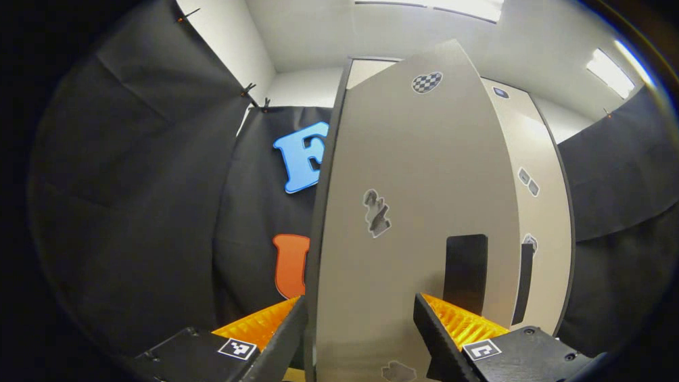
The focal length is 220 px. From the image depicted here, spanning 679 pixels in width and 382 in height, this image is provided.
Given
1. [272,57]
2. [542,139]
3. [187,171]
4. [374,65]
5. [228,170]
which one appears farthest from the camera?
[272,57]

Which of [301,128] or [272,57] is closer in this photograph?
[301,128]

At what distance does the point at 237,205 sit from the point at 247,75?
4.522 feet

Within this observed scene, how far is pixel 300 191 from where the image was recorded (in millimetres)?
938

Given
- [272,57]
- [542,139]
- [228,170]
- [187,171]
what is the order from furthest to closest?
[272,57], [228,170], [187,171], [542,139]

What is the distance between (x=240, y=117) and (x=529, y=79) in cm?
242.9

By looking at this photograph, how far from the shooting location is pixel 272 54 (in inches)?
67.50

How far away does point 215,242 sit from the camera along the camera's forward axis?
84.2 centimetres

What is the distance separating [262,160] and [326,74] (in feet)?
4.734

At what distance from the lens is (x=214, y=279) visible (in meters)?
0.787

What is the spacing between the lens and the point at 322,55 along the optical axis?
174.5 cm

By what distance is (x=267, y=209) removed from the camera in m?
0.905

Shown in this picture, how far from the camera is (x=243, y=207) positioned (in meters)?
0.904

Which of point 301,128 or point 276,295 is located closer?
point 276,295

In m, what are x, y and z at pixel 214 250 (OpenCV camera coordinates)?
(-0.574, 0.289, 0.831)

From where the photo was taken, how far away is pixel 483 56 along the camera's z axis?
119.1 centimetres

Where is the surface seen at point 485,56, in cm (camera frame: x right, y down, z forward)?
(116.5, -135.4, 118.5)

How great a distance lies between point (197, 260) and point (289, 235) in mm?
415

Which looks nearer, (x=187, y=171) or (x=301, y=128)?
(x=187, y=171)

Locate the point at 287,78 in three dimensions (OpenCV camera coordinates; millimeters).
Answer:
(-572, -1295, 1902)

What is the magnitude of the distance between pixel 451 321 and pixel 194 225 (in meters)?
0.892

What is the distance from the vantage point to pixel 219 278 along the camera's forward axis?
79.8cm

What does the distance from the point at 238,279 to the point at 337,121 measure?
32.38 inches
